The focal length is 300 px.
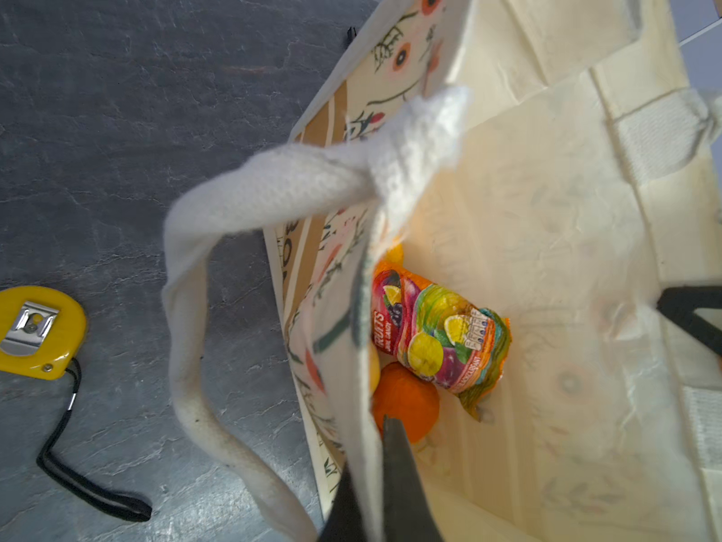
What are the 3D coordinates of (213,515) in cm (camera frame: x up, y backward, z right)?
(-19.9, -27.3, -12.9)

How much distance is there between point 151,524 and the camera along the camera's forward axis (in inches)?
9.90

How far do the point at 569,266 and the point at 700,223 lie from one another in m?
0.071

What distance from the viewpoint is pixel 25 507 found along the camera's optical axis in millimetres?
220

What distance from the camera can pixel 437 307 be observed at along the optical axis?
24.1 cm

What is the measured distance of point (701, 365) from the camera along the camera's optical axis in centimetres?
17.2

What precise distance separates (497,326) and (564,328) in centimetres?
4.9

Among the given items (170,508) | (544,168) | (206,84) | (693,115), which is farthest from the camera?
(206,84)

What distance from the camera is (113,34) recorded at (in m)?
0.294

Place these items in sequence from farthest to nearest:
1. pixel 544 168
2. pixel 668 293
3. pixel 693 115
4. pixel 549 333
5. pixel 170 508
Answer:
1. pixel 170 508
2. pixel 549 333
3. pixel 544 168
4. pixel 668 293
5. pixel 693 115

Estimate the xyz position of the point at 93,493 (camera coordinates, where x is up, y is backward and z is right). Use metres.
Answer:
(-0.156, -0.238, -0.200)

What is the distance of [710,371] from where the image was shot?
0.558ft

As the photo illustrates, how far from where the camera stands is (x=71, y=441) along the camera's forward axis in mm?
236

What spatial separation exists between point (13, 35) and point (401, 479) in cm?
41.3

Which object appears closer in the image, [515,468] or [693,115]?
[693,115]

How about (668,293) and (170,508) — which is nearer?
(668,293)

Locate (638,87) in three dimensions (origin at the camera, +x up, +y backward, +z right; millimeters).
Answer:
(98, -166, 159)

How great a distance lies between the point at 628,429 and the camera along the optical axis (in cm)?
19.7

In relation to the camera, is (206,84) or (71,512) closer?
(71,512)

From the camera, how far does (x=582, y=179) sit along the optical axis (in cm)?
20.2

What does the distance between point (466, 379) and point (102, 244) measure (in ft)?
1.041

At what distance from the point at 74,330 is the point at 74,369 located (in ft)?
0.111

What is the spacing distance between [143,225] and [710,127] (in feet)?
1.331
